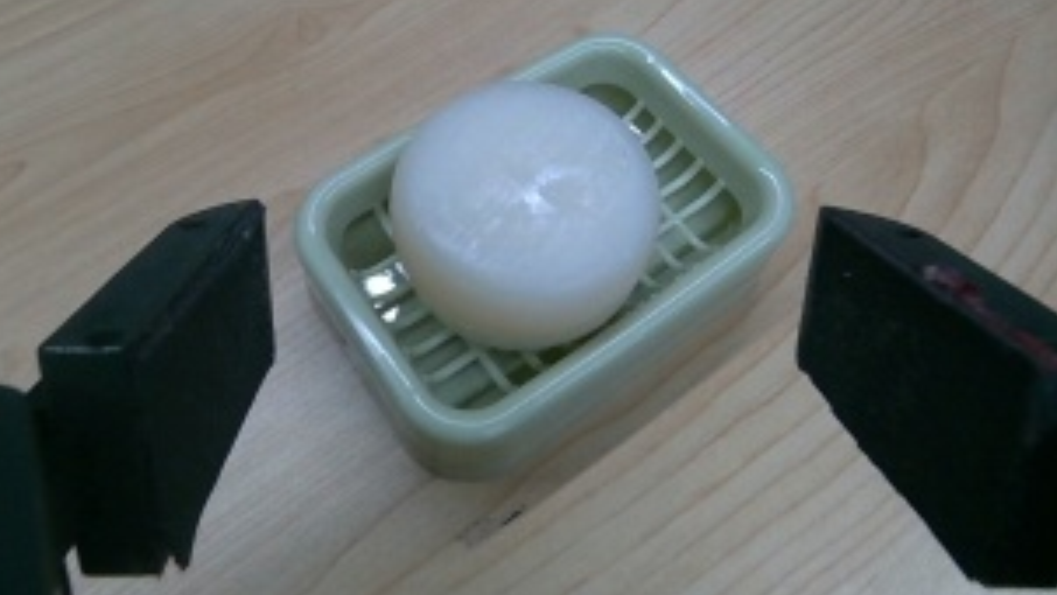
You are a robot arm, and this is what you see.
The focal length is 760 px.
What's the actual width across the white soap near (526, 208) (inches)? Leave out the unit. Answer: 2.5
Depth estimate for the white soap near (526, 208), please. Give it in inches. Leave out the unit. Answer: 6.9
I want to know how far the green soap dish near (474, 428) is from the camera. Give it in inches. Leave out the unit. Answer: 6.8
